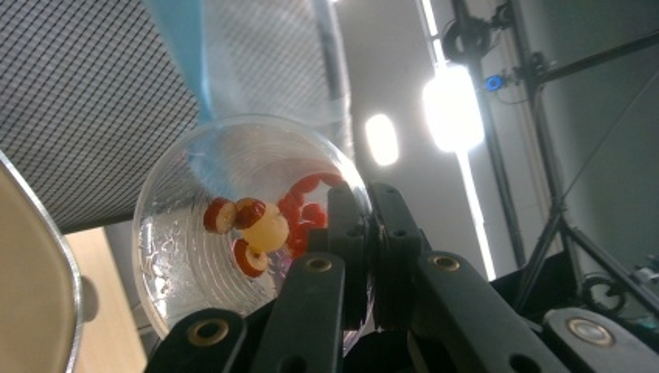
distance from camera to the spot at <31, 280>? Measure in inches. 5.2 in
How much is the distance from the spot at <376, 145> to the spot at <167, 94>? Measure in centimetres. 307.4 cm
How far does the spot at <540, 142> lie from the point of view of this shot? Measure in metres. 2.832 m
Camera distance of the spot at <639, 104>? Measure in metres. 2.522 m
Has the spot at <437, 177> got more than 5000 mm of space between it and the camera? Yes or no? No
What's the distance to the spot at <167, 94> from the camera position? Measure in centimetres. 16.9 cm
